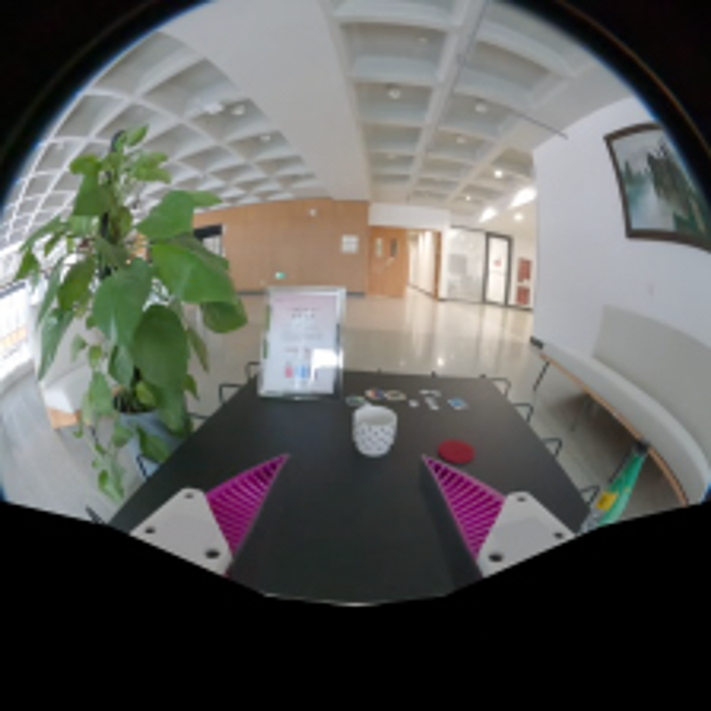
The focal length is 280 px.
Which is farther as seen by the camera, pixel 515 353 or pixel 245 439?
pixel 515 353

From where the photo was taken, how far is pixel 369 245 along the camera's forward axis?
7.358m

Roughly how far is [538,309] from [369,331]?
2439mm

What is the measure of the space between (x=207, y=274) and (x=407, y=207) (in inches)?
305.63

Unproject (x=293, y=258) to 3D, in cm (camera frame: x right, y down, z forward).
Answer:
(-180.4, -279.0, 760.5)

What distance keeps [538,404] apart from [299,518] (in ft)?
6.096

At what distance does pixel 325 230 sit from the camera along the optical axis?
7334 mm

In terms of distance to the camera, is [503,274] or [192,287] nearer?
[192,287]

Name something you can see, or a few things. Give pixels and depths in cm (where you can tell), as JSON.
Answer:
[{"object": "dark rectangular table", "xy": [318, 541], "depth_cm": 34.4}, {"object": "small white cup", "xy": [376, 426]}, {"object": "tall green leafy potted plant", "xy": [122, 287]}, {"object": "coffered white ceiling", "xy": [398, 80]}]

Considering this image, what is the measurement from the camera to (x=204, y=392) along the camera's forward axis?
6.185 feet

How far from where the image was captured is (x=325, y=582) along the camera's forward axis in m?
0.270

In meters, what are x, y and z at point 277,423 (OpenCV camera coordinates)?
(-0.197, 0.174, 0.668)

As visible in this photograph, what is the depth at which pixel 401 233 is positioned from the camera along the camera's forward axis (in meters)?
7.173

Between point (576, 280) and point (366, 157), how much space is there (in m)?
4.067

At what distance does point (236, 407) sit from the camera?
2.385ft

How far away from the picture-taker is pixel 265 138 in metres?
3.385

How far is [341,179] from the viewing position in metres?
5.156

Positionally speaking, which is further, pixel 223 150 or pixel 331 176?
pixel 331 176
